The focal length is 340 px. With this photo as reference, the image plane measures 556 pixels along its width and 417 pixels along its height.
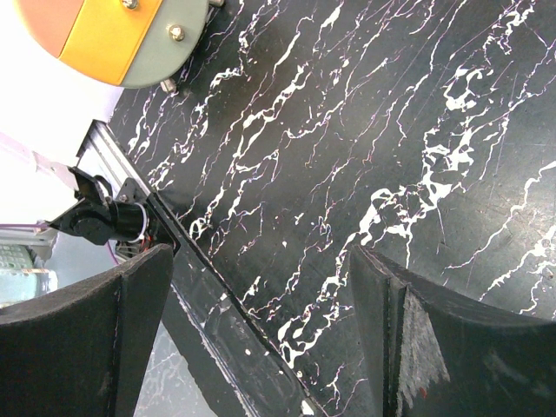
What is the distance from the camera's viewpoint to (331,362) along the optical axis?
346mm

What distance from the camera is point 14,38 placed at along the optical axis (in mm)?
563

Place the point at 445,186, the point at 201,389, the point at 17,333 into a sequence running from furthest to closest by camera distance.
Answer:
the point at 201,389 > the point at 445,186 > the point at 17,333

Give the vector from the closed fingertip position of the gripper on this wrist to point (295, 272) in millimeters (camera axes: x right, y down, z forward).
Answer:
(27, 51, 236)

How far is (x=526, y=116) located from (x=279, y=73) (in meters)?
0.281

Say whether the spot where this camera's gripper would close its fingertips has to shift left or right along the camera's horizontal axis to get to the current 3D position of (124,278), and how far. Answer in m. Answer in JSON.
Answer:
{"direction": "left", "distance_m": 0.037}

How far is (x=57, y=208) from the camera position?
16.86 inches

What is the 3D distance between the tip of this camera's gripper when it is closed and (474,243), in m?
0.223

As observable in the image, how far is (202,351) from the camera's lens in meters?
0.451

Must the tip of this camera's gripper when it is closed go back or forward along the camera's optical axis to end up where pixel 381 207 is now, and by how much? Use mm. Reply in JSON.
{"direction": "forward", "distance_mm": 190}

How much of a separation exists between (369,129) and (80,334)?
1.103ft

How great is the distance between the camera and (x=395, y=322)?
9.6cm

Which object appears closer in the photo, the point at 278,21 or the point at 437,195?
the point at 437,195

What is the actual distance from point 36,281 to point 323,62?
73.8 cm

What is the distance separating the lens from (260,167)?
0.440 m

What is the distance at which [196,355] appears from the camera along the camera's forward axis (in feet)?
1.496

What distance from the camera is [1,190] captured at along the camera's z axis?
37.5 cm

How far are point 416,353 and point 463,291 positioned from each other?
0.792 feet

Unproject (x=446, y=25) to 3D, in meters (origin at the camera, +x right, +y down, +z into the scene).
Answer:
(0.163, -0.181, 0.328)

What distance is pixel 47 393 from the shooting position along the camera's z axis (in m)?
0.067

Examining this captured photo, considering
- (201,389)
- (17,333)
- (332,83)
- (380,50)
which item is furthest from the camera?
(201,389)

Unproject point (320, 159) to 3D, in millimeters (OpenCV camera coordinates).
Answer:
(47, -59, 389)

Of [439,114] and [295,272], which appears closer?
[439,114]

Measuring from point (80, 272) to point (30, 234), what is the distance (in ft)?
0.582

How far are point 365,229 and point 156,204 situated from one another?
0.359 metres

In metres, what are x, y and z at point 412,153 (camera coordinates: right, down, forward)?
(0.129, -0.056, 0.329)

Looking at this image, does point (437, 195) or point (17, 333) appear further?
point (437, 195)
